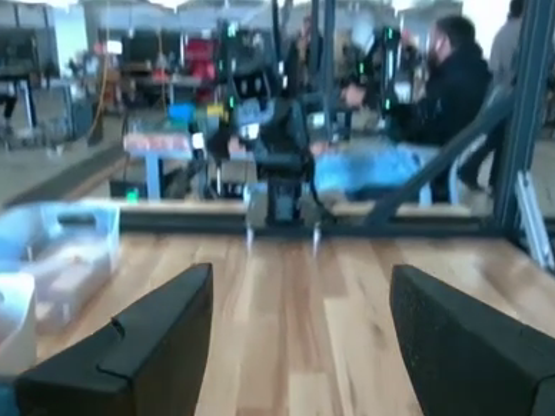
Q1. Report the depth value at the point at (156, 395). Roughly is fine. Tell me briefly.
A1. The point at (156, 395) sits about 7 cm away.

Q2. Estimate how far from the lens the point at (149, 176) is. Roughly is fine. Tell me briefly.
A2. Its depth is about 174 cm.

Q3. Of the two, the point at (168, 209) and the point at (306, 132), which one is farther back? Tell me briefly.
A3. The point at (168, 209) is the more distant one.

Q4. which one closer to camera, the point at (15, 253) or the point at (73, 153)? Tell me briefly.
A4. Pretty sure it's the point at (15, 253).

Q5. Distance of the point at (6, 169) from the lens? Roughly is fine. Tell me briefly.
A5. The camera is 407 cm from the point at (6, 169).

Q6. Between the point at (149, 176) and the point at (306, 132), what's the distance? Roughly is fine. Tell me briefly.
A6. About 128 cm apart.

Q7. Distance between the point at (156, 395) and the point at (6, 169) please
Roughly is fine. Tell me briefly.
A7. approx 468 cm

